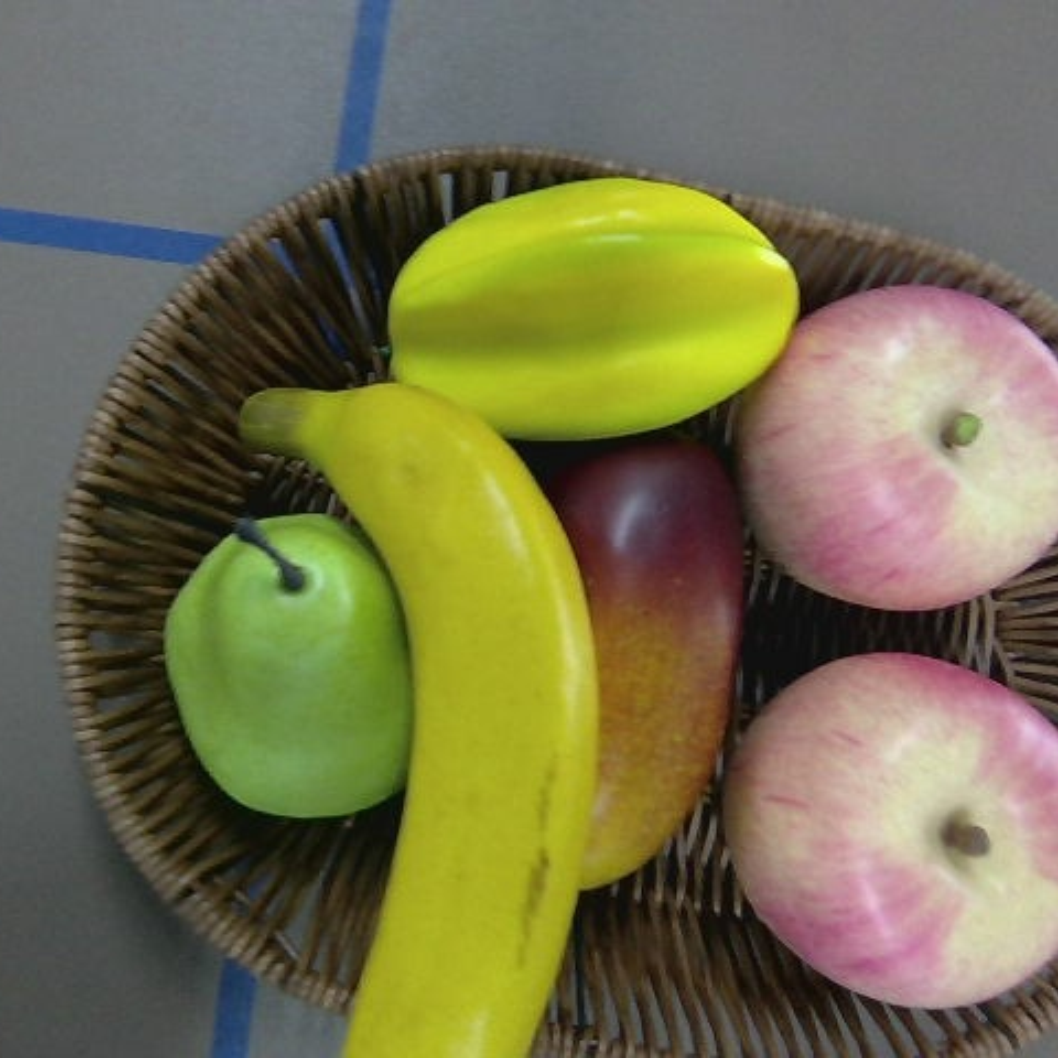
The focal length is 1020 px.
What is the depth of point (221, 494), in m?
0.26
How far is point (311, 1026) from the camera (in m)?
0.26
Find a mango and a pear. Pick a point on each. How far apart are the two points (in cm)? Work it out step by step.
Mango: pixel (655, 629), depth ≈ 21.3 cm
Pear: pixel (289, 684), depth ≈ 20.0 cm
Offset across the image ≈ 7.6 cm
Depth offset = 21.3 − 20.0 = 1.3 cm
Total distance = √(offset across the image² + depth offset²) = √(7.6² + 1.3²) = 7.7 cm
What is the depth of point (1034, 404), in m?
0.23
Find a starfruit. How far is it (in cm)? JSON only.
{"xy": [594, 307], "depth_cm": 21.9}
